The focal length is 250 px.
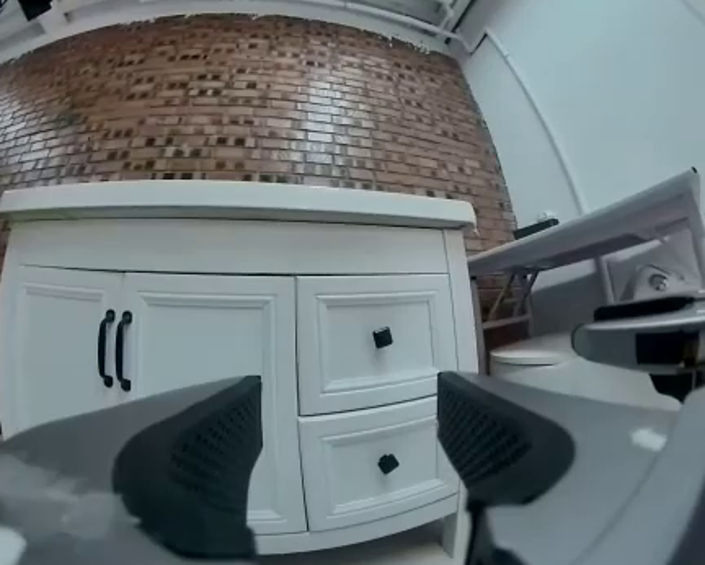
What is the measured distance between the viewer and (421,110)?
111.2cm

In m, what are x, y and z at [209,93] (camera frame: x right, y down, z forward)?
(-0.673, -0.866, 0.845)

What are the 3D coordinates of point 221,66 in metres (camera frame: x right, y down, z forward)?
(-0.676, -1.088, 0.873)

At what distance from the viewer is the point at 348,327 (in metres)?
0.40

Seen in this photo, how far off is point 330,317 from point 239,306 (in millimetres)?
145

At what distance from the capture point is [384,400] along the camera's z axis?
1.300 ft

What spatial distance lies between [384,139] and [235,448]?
120.6 cm

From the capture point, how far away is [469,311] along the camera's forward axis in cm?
46.6

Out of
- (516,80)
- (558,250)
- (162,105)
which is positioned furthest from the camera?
(516,80)

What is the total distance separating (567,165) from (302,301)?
1.25 m

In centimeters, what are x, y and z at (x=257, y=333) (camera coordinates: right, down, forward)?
(-14.6, 8.2, 36.5)

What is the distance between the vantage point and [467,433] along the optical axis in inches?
2.96

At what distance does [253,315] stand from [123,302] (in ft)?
0.72

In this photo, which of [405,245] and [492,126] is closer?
[405,245]

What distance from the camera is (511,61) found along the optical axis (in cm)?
91.8

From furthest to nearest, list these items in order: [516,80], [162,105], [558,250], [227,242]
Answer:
1. [516,80]
2. [162,105]
3. [558,250]
4. [227,242]

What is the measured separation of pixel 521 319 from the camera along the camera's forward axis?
95.8 centimetres

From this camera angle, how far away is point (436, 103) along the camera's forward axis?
1149mm

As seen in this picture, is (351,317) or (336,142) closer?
(351,317)

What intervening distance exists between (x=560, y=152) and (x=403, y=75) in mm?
955

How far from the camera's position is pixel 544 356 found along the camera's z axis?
0.57 metres

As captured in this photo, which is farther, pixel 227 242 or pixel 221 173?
pixel 221 173

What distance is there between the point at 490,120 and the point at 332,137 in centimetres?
101.0
